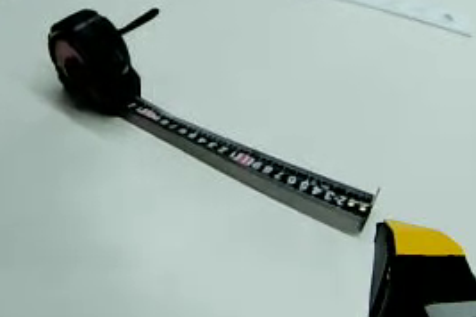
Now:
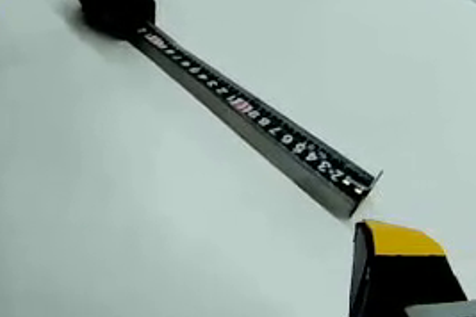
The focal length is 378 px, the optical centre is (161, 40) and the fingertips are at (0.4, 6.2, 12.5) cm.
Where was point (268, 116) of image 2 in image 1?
[270, 164]
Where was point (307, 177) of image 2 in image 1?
[315, 207]
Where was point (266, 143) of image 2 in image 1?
[273, 187]
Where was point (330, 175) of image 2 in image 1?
[336, 201]
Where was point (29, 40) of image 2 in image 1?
[20, 128]
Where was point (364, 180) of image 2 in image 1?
[365, 199]
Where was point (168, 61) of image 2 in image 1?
[164, 131]
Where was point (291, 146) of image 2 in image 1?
[297, 186]
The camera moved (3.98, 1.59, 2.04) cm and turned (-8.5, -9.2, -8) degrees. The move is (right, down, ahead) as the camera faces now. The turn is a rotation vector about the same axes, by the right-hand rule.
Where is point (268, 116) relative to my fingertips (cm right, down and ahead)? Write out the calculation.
Same point in image 1: (270, 164)
Lens distortion: large, but it has little effect on this depth
Without the rotation = (270, 164) rotated by (8.5, 9.2, 8) degrees = (318, 128)
Disparity in x = 318 - 268 = 50 px
Pixels from centre = 318 - 161 = 157 px
Depth = (focal length · move right - pixels from centre · move ahead) / disparity = (378 · 3.98 - 157 · 2.04) / 50 = (1504.44 - 320.28) / 50 = 1184.16 / 50 = 23.7 cm
Right of the camera ≈ 6.9 cm
Down from the camera ≈ 4.9 cm
From the fingertips = (right, down, depth) - fingertips = (6.9, 4.9, 23.7) - (0.4, 6.2, 12.5) = (6.5, -1.3, 11.2) cm
If I closed now, would that point be between the fingertips? no
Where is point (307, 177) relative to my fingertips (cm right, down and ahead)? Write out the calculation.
Same point in image 1: (315, 207)
Lens distortion: too large to triangulate
Depth by eye ≈ 19.8 cm
Right of the camera ≈ 8.5 cm
Down from the camera ≈ 7.9 cm
From the fingertips = (right, down, depth) - fingertips = (8.5, 7.9, 19.8) - (0.4, 6.2, 12.5) = (8.1, 1.7, 7.3) cm
If I closed now, would that point be between the fingertips? no
